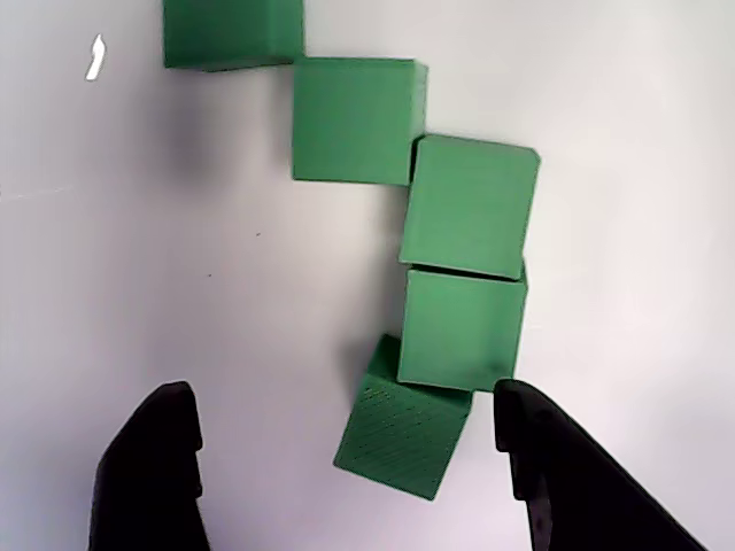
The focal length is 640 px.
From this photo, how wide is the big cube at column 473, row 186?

2.0cm

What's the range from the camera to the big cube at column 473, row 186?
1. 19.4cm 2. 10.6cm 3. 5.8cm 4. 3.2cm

2.

